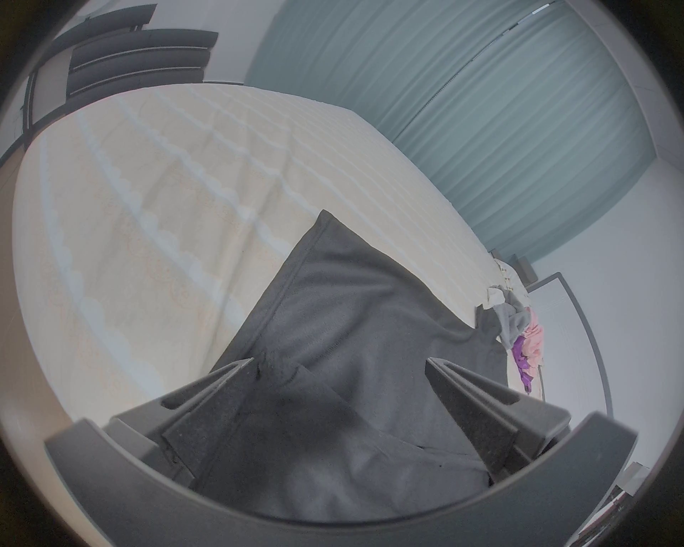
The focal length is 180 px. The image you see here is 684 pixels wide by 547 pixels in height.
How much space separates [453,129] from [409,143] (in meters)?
0.355

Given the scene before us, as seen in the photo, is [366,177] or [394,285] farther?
[366,177]

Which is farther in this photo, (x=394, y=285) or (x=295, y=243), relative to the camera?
(x=394, y=285)

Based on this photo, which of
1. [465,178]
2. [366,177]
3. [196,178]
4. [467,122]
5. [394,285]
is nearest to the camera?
[196,178]

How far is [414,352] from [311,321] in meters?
0.134

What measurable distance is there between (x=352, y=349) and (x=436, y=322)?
165 millimetres

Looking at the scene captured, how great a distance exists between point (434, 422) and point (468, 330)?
212 millimetres

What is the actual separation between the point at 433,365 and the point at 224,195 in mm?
223

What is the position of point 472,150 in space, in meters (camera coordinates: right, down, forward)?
(0.983, -0.909, 1.032)

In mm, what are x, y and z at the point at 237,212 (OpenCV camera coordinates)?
(-100, -59, 162)

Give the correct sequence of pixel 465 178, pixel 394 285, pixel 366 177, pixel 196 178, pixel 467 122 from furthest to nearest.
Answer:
pixel 465 178, pixel 467 122, pixel 366 177, pixel 394 285, pixel 196 178

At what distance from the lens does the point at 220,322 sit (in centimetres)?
11.4

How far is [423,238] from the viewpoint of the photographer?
15.70 inches

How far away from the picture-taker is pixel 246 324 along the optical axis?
0.406 feet

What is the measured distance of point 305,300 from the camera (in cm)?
15.7

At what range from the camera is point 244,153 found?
207 millimetres

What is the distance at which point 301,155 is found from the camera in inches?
11.15

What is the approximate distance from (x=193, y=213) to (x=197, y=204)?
0.012 metres

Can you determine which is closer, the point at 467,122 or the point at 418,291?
the point at 418,291

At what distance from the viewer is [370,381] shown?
0.150 m

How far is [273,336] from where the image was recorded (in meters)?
0.128

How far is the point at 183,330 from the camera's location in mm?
97

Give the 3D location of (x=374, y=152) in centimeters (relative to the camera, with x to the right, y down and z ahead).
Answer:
(12.5, -43.5, 58.9)
